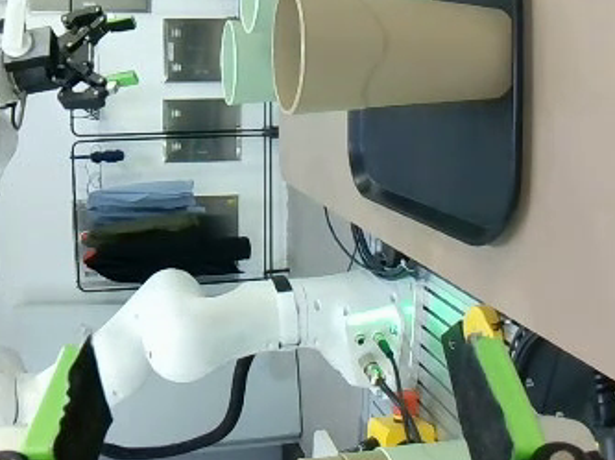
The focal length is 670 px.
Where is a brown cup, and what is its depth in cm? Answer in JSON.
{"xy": [396, 50], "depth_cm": 41.1}
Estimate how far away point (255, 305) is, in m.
0.970
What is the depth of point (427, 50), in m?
0.417
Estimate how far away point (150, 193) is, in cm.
443.4
